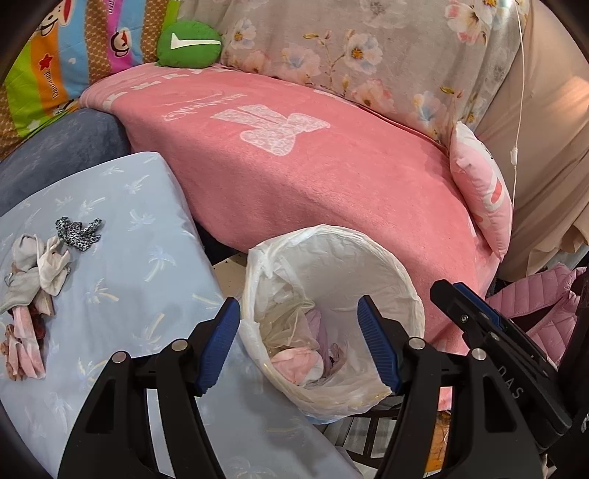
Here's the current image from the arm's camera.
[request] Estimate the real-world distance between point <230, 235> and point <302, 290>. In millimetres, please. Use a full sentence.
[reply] The distance from point <230, 235> to point <302, 290> is 192 mm.
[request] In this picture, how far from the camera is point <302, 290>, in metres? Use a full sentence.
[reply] In camera coordinates, point <302, 290> has a depth of 0.41 m.
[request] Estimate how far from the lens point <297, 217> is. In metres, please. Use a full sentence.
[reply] The distance from the camera to point <297, 217> is 0.39 m.
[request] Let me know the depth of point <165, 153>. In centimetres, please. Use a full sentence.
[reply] The z-distance from the camera to point <165, 153> is 43 cm.
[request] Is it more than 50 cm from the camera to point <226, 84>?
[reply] yes
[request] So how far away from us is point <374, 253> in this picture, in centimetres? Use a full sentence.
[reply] From the lens, point <374, 253> is about 34 cm away.
